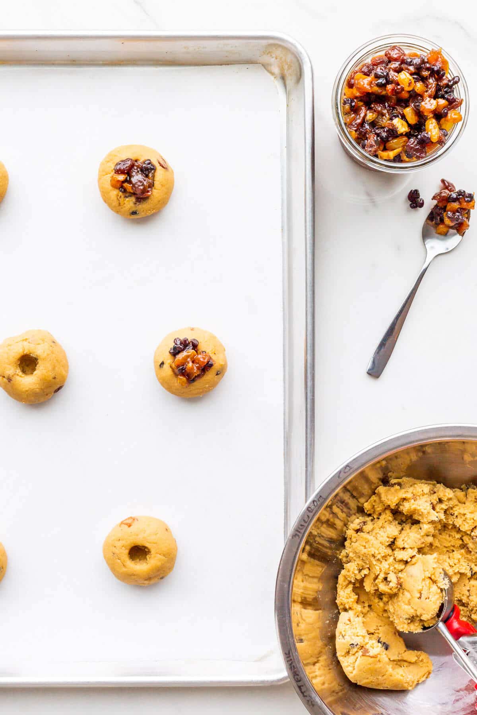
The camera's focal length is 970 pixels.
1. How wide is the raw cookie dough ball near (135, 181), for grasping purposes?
about 4.3cm
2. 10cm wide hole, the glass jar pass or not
yes
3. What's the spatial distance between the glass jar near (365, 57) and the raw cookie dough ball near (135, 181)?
about 15.3cm
